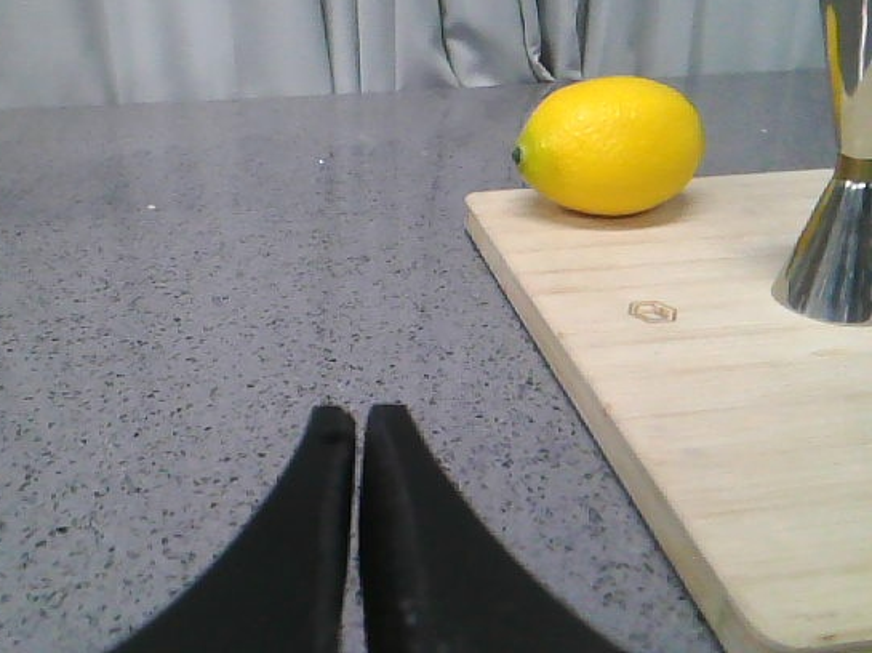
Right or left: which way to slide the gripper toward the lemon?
right
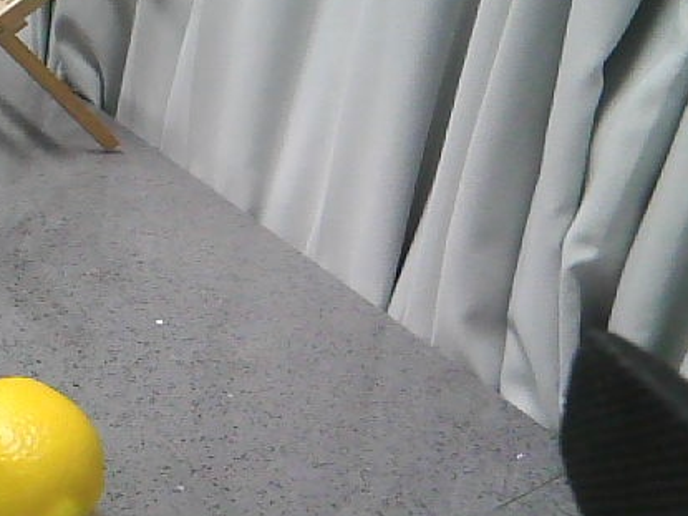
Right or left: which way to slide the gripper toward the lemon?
left
